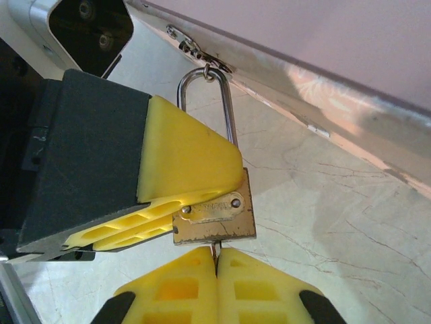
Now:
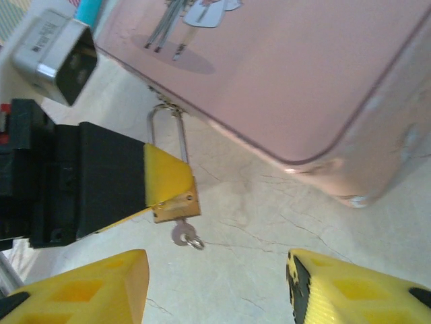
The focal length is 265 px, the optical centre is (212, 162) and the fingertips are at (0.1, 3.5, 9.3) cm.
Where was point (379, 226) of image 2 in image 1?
out of view
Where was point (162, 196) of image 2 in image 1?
[174, 187]
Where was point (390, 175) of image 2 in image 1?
out of view
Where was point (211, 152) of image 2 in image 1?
[242, 128]
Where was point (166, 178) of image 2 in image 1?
[185, 157]
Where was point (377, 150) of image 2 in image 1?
out of view
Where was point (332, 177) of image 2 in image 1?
out of view
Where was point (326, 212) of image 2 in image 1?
[428, 226]
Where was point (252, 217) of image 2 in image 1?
[302, 221]
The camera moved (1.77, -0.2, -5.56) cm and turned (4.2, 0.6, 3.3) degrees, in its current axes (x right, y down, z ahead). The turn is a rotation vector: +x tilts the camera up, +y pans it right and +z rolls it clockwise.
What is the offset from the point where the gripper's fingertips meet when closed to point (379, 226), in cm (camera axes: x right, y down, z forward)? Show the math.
Same point in image 1: out of view, so can't triangulate
Depth ≈ 14.1 cm
Right of the camera = (x - centre x) × depth / focal length = (379 - 212) × 14.1 / 265 = 8.9 cm
Down from the camera = (y - centre y) × depth / focal length = (226 - 162) × 14.1 / 265 = 3.4 cm
Offset = (right, down, depth) - fingertips = (8.9, 3.4, 14.1) - (0.1, 3.5, 9.3) = (8.8, -0.1, 4.8) cm
Would the fingertips close on that exact spot? no
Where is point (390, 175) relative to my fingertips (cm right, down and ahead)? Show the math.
Same point in image 1: out of view, so can't triangulate
Depth ≈ 13.8 cm
Right of the camera ≈ 9.4 cm
Down from the camera ≈ 0.6 cm
Offset = (right, down, depth) - fingertips = (9.4, 0.6, 13.8) - (0.1, 3.5, 9.3) = (9.3, -2.9, 4.5) cm
Would the fingertips close on that exact spot? no
